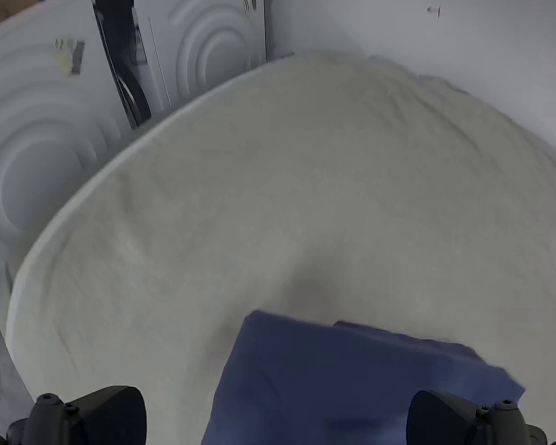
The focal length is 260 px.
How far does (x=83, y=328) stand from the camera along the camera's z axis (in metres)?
0.20

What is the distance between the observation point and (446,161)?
36.1 cm

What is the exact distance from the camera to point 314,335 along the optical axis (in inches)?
6.48

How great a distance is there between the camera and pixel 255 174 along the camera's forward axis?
13.10 inches

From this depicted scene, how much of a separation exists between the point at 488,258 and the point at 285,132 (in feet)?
1.10

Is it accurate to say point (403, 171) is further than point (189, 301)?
Yes

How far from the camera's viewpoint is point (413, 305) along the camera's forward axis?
215 mm

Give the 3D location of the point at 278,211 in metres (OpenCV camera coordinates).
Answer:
(0.000, -0.013, 0.290)

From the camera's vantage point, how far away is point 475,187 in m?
0.32

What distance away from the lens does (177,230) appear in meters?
0.28

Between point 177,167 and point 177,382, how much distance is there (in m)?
0.28

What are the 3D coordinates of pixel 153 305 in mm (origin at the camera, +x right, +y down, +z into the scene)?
(-119, 75, 219)

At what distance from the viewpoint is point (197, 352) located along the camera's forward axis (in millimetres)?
191

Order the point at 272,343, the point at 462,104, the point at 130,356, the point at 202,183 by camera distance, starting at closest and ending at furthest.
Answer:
the point at 272,343 → the point at 130,356 → the point at 202,183 → the point at 462,104

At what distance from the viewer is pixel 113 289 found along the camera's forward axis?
0.23 m

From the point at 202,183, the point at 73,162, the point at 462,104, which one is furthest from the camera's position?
the point at 462,104

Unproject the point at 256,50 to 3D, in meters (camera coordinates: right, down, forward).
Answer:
(-0.083, -0.681, 0.890)

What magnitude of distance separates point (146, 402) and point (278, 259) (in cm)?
17.9

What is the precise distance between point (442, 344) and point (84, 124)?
73.3 cm

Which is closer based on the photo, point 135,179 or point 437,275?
point 437,275

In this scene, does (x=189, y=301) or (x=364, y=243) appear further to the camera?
(x=364, y=243)

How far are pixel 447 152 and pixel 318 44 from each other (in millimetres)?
840

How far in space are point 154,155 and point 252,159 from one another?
16.3cm
